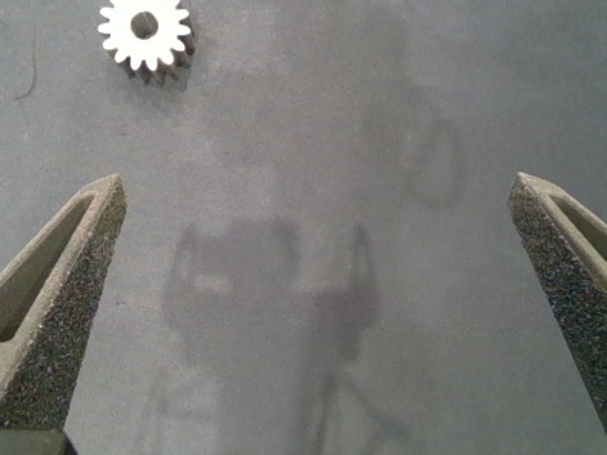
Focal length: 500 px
- What is the Euclidean distance between point column 168, row 365 and point column 223, row 394, in cm? Don't use digits.
- Four centimetres
- How far is point column 223, row 394 from me, looking through this camera, in cm? Don't use digits.
- Thirty-one centimetres
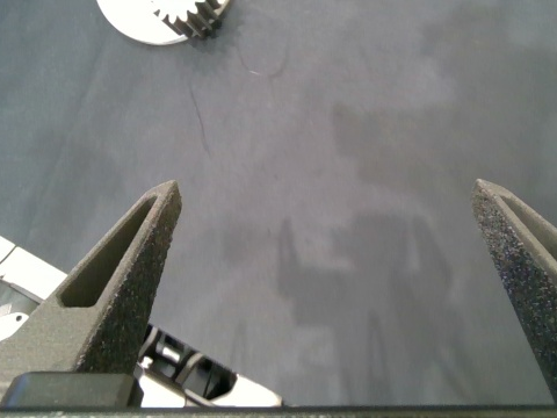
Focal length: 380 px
- What is the Euclidean distance between point column 326, row 137 and point column 371, row 314, in cm? Don't use digits.
- Fourteen centimetres
- How far is point column 297, row 267 from me, looking through this camera, in cm? Don't use digits.
- Thirty centimetres
